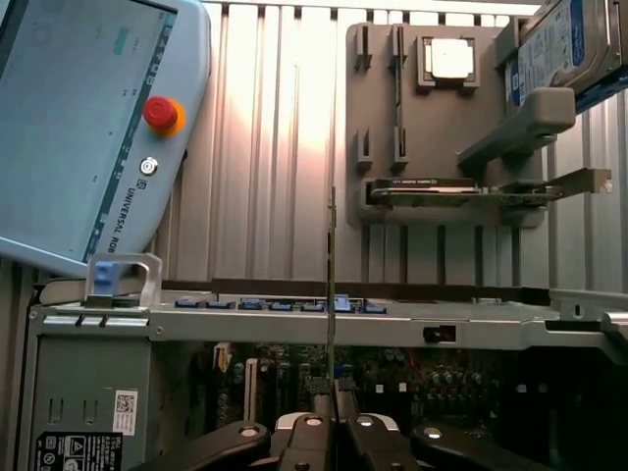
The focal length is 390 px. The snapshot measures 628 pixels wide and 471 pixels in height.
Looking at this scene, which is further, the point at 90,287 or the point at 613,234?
the point at 613,234

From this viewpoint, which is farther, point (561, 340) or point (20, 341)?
point (20, 341)

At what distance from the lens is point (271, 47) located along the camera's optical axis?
0.418 m

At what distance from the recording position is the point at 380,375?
14.64 inches

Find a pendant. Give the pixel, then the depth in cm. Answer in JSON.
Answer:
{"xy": [87, 128], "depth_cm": 37.5}

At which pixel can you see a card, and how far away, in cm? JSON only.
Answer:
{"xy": [482, 191], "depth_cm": 33.5}

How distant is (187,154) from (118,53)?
11.6cm

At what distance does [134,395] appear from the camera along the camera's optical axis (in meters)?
0.228

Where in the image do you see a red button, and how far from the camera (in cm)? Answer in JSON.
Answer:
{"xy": [160, 113], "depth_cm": 34.9}

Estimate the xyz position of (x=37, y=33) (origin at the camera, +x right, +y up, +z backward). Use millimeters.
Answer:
(-275, 206, -382)

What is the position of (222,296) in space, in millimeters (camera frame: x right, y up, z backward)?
(-89, -56, -379)

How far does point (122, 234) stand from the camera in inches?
14.32

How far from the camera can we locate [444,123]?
407mm

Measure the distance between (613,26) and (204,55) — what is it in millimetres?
335

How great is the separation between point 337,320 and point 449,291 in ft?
0.648

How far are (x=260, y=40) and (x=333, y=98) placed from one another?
0.339 feet

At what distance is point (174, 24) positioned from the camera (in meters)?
0.376

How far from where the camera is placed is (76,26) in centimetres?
38.1

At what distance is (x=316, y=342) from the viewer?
0.228 meters

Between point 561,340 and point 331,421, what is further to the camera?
point 561,340
